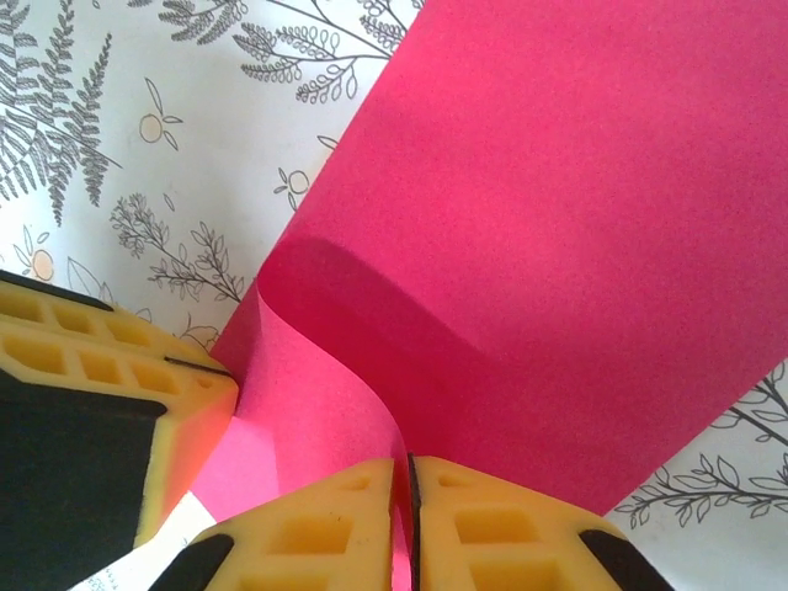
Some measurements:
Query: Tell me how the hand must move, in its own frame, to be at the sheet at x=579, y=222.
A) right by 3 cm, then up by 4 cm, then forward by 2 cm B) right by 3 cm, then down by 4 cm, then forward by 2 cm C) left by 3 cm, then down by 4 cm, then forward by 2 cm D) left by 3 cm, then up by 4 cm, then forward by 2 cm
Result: A
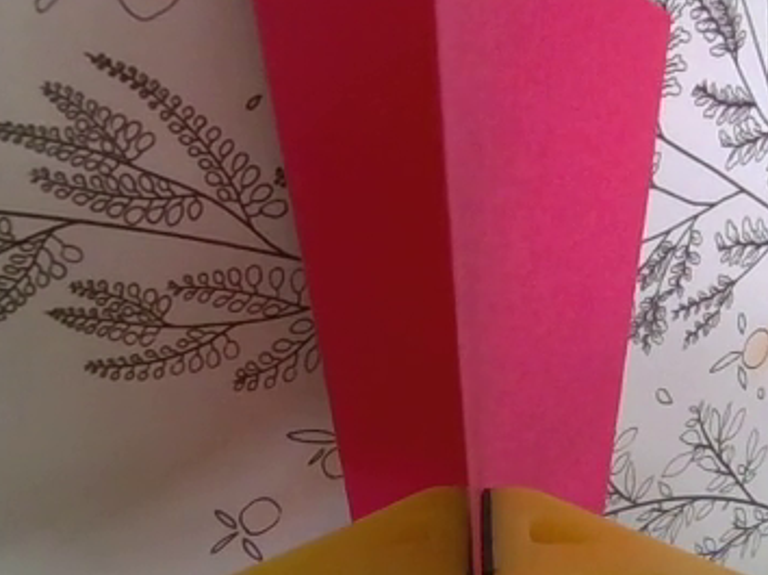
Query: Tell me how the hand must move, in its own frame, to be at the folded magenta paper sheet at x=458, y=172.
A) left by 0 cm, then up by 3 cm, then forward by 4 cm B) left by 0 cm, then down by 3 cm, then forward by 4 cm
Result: A
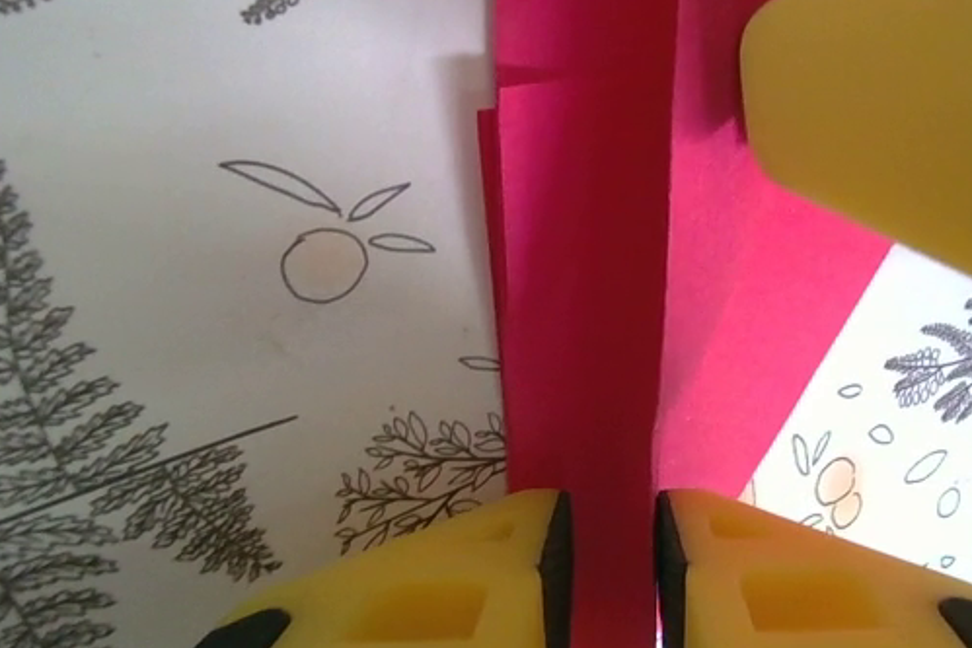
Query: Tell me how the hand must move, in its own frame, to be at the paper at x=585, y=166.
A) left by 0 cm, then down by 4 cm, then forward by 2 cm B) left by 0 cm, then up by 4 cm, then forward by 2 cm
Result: B
